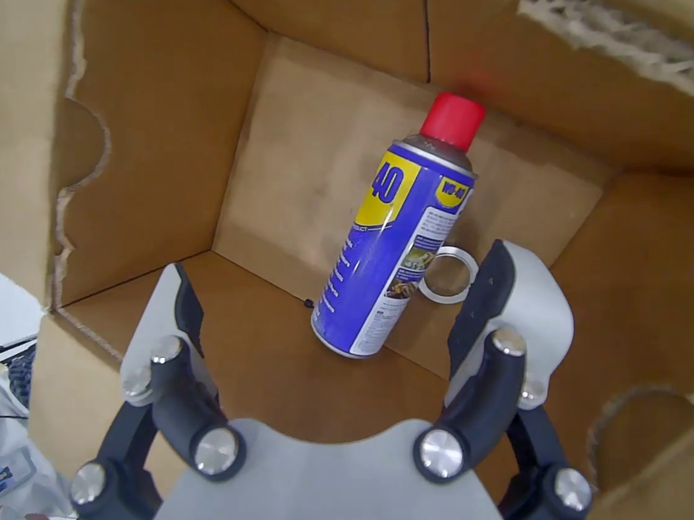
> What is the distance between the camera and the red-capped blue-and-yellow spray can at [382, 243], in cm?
19.2 cm
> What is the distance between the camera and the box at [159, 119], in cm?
19.1 cm
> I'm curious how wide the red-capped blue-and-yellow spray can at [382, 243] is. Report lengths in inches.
2.4 in
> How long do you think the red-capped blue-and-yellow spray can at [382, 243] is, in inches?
7.5 in
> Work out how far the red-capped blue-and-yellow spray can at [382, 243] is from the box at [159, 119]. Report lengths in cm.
16.8 cm
